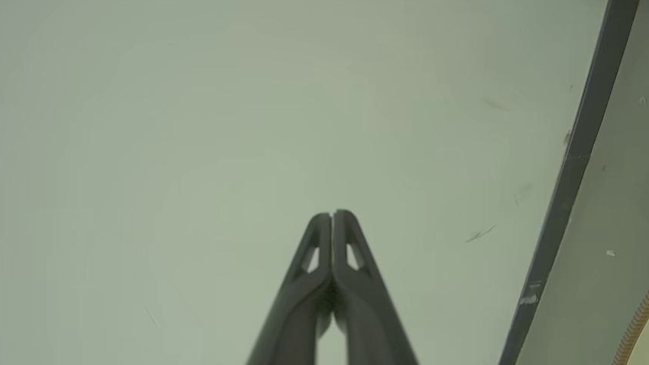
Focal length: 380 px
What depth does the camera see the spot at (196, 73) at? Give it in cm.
41.8 cm
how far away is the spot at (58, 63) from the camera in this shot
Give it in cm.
39.0 cm
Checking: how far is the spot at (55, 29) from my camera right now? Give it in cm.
38.3 cm
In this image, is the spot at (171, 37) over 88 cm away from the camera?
nope
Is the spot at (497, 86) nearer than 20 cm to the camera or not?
nope
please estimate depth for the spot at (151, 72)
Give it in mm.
409 mm
